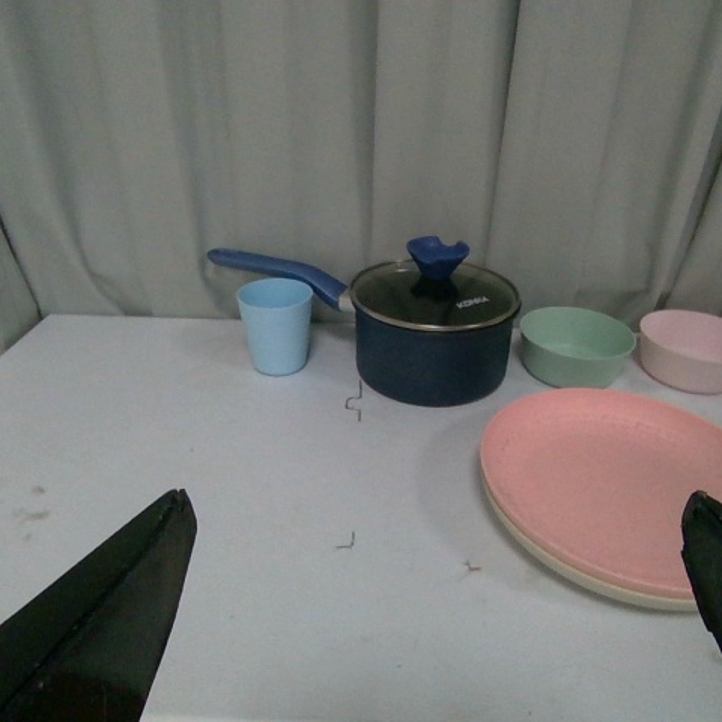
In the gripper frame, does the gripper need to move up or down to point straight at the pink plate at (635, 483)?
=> Down.
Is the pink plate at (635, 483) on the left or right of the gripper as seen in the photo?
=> Right.
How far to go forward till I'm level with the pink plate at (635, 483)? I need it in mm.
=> 289 mm.
